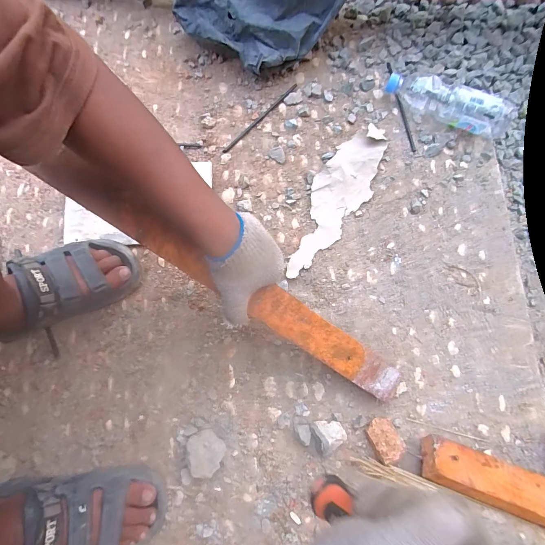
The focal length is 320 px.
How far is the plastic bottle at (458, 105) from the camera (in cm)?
61.7
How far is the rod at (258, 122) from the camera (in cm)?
62.6
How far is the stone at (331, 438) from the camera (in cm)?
50.7
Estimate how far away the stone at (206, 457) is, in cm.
49.3
